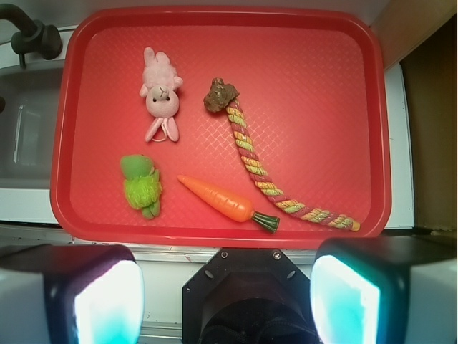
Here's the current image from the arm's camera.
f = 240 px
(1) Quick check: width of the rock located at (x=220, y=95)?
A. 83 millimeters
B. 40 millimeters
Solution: B. 40 millimeters
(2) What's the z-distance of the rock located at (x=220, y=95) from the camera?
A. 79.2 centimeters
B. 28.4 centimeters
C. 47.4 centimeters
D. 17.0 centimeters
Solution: B. 28.4 centimeters
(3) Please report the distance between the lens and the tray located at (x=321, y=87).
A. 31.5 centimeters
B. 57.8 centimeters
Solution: A. 31.5 centimeters
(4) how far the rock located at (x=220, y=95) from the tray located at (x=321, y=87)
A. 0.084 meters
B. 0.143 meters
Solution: B. 0.143 meters
